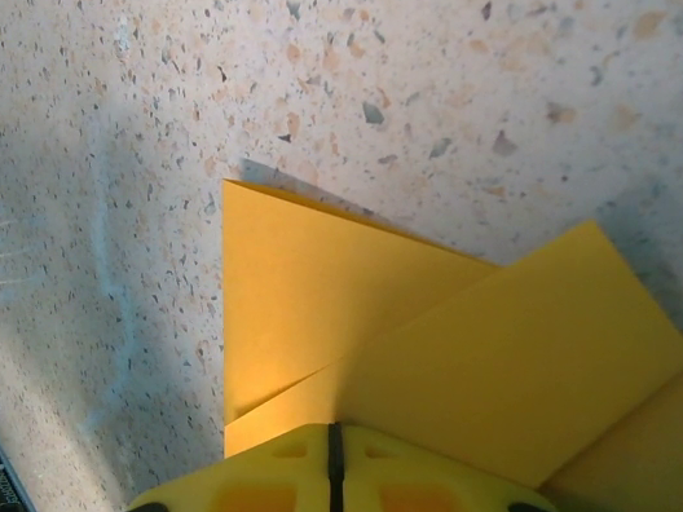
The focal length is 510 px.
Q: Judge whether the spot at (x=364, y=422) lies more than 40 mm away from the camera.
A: Yes.
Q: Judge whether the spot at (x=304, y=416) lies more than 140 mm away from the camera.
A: No.
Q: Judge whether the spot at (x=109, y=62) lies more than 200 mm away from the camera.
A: No.
